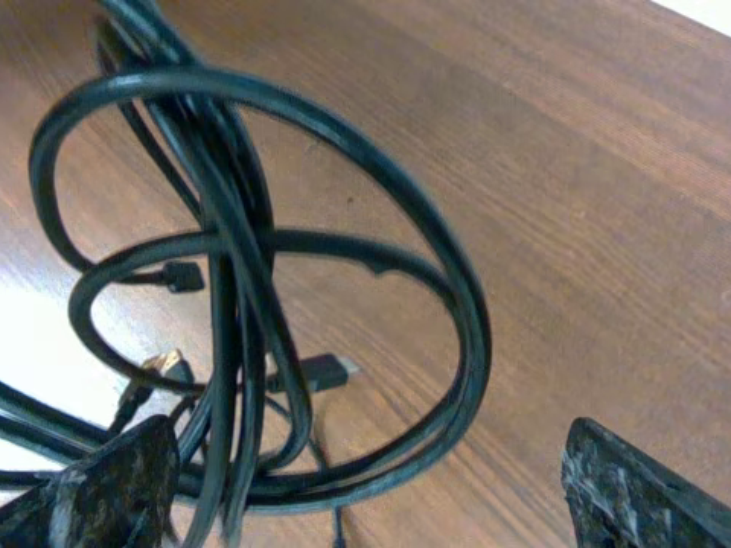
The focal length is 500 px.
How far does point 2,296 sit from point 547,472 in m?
0.49

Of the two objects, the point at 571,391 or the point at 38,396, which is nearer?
the point at 571,391

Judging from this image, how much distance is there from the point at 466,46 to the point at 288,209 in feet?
0.72

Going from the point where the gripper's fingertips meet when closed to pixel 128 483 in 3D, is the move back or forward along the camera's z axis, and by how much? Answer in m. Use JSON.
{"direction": "back", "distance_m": 0.018}

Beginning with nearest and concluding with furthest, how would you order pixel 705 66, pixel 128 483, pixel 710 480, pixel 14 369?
pixel 128 483, pixel 710 480, pixel 705 66, pixel 14 369

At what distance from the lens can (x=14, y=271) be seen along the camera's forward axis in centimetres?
46.3

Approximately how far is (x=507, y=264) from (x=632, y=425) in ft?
0.46

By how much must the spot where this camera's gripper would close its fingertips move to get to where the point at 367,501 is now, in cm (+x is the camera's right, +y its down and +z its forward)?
(0.1, 12.6, 25.2)

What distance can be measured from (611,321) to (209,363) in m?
0.31

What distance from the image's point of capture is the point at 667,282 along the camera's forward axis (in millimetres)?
355

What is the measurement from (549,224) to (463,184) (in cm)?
7.5

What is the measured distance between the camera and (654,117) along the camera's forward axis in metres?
0.39

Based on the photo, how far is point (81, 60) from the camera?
0.53m

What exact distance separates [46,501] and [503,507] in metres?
0.33

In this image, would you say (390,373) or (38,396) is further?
(38,396)

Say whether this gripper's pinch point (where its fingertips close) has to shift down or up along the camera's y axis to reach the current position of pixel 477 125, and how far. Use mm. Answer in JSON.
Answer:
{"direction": "up", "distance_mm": 161}

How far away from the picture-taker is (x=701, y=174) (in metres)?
0.37

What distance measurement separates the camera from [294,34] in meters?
0.49

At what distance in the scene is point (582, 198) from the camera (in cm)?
38.5

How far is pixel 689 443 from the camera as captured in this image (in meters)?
0.32

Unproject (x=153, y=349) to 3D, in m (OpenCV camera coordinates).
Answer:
(-0.177, 0.063, 0.413)

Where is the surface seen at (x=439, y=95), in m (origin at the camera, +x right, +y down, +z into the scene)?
(0.066, -0.159, 0.438)

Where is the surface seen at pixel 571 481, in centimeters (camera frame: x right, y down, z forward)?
(3.8, 3.8, 8.9)

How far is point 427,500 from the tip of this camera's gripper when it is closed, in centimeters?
27.8

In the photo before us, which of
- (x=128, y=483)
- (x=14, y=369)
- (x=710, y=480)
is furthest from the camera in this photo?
(x=14, y=369)

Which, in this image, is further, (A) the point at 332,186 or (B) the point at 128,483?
(A) the point at 332,186

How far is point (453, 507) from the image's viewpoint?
33.6 cm
